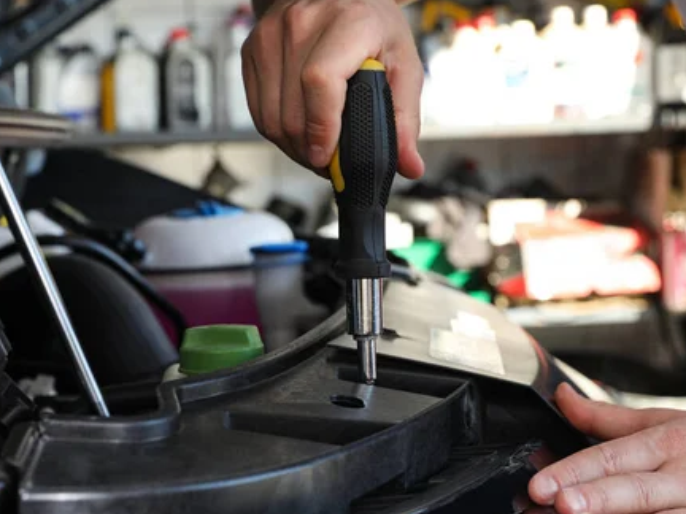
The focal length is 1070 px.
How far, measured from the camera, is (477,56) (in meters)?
3.09

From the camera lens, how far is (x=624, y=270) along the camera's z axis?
125 inches

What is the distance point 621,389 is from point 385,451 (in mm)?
2812

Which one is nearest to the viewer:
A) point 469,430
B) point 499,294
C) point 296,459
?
point 296,459

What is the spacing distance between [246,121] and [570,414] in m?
2.50

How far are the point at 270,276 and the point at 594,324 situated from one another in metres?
2.33

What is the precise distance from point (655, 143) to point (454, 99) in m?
0.67

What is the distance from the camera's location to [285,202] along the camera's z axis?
10.7 ft

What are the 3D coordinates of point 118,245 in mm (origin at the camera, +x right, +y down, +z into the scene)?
(-240, -13, 1150)

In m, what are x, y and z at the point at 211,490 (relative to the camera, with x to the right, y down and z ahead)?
(-0.06, 0.10, 0.47)

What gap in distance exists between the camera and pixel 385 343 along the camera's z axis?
2.46 ft

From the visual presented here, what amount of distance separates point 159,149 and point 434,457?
3.01 metres

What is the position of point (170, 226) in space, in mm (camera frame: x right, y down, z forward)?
(-185, -33, 1152)

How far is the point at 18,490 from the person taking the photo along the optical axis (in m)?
0.44

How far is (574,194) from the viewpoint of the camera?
3.63m

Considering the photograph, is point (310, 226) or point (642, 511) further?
point (310, 226)

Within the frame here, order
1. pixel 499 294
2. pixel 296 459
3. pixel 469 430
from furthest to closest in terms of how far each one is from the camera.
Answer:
pixel 499 294 → pixel 469 430 → pixel 296 459

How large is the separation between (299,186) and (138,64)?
75 centimetres

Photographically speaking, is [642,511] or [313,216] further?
[313,216]

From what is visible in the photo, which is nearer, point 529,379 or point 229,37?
point 529,379

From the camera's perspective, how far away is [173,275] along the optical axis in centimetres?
112

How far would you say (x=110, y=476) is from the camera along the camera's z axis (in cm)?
47

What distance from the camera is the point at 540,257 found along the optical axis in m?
3.10
